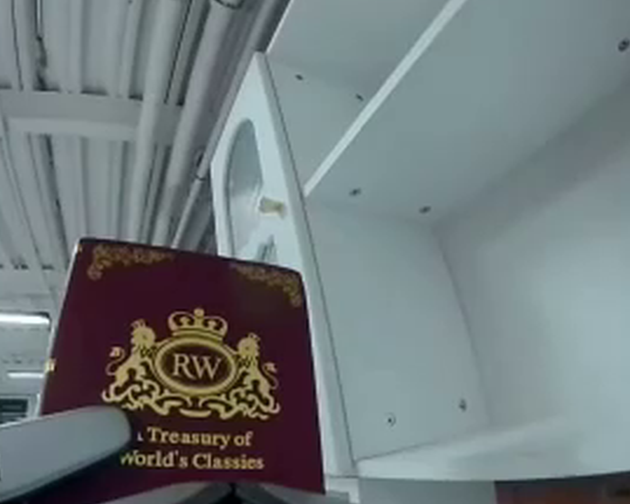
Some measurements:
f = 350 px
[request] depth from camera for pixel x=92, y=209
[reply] 216.1cm
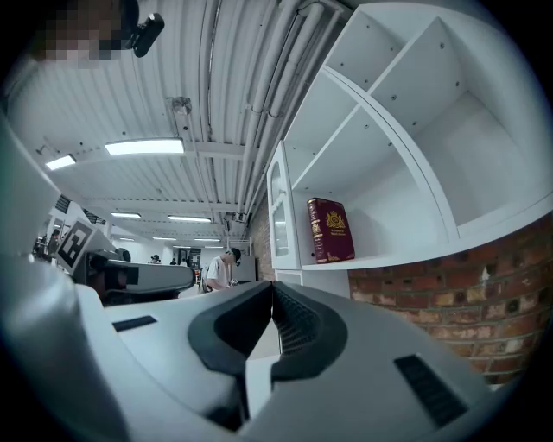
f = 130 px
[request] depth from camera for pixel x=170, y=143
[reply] 108.5cm
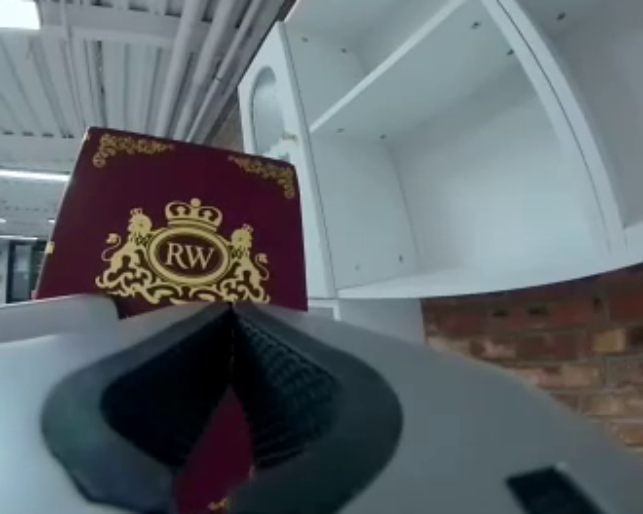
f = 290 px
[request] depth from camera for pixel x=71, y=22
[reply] 88.3cm
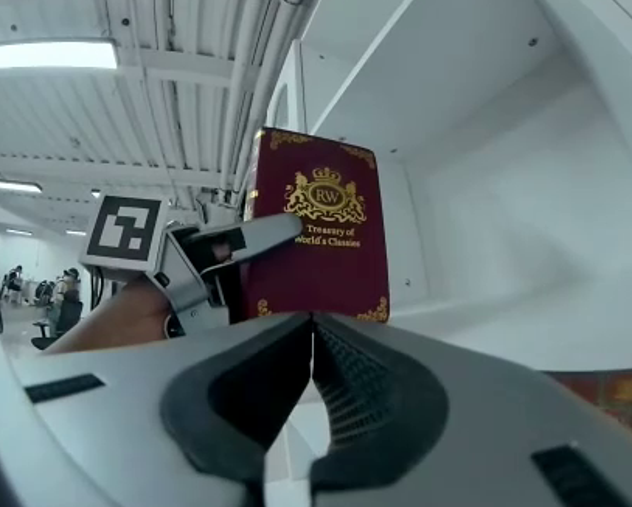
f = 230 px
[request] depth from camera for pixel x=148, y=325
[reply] 18.0cm
